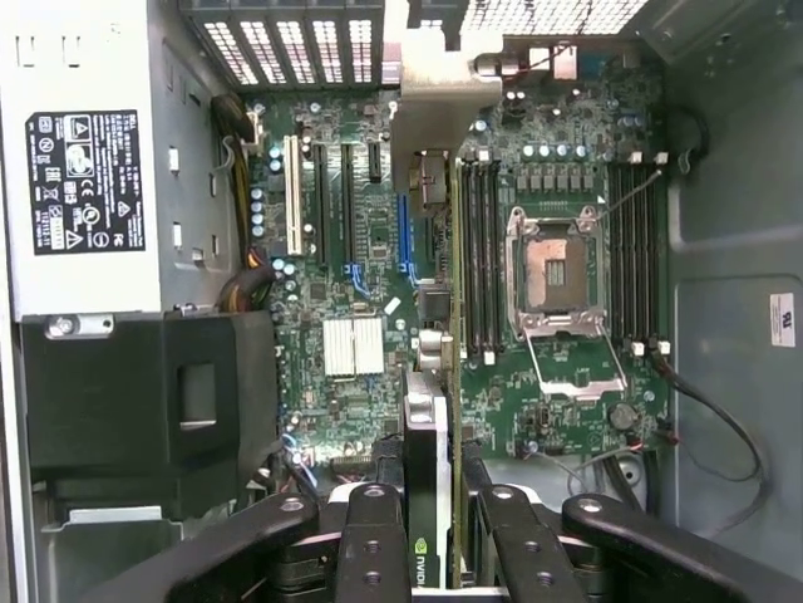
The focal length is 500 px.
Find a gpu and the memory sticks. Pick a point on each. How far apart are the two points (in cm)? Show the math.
Gpu: pixel (427, 459), depth ≈ 12.9 cm
Memory sticks: pixel (477, 251), depth ≈ 37.6 cm
Difference in the image plane ≈ 9.7 cm
Depth difference = 37.6 − 12.9 = 24.7 cm
Distance = √(difference in the image plane² + depth difference²) = √(9.7² + 24.7²) = 26.5 cm
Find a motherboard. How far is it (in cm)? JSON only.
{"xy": [364, 289], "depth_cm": 37.5}
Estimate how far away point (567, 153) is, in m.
0.38
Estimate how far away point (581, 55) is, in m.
0.36
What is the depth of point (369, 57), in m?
0.32
